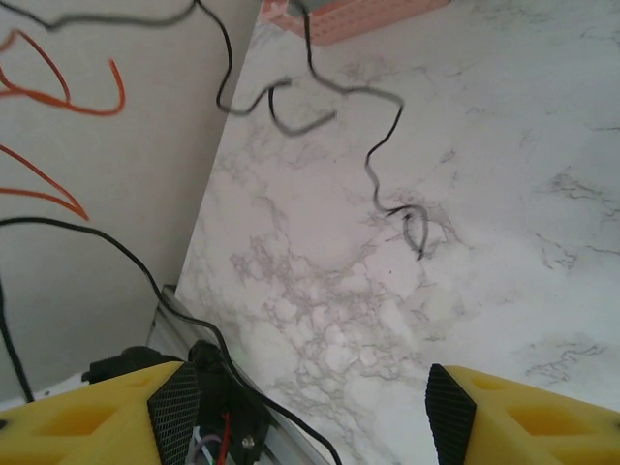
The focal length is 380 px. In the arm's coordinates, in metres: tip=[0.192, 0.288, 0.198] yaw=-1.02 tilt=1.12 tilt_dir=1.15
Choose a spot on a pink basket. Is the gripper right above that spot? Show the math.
Pink basket: pixel (341, 19)
Spot straight below the gripper: (577, 386)
Error right in the image ≈ -0.117 m
Error up in the image ≈ 0.350 m
Image right, in the arm's axes = (cos(yaw), sin(yaw)) = (cos(-1.02), sin(-1.02)) = (0.523, -0.852)
Image up, in the arm's axes = (-sin(yaw), cos(yaw)) = (0.852, 0.523)
Move = error right * image right + error up * image up = -0.117 * (0.523, -0.852) + 0.350 * (0.852, 0.523) = (0.237, 0.283) m
New position = tip + move = (0.192, 0.288) + (0.237, 0.283) = (0.429, 0.571) m
Length of the move = sqrt(0.237^2 + 0.283^2) = 0.369 m
Lined up (within 0.02 m)? 0.369 >= 0.02, so no
